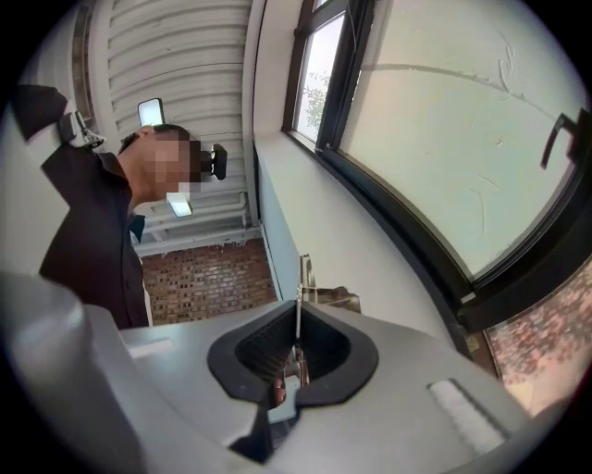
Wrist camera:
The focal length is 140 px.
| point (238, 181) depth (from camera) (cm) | 170.8 |
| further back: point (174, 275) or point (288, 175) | point (174, 275) |
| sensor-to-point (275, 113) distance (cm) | 106.2 |
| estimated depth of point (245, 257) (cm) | 173.0 |
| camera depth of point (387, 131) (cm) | 37.3 |
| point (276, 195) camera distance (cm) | 43.9 |
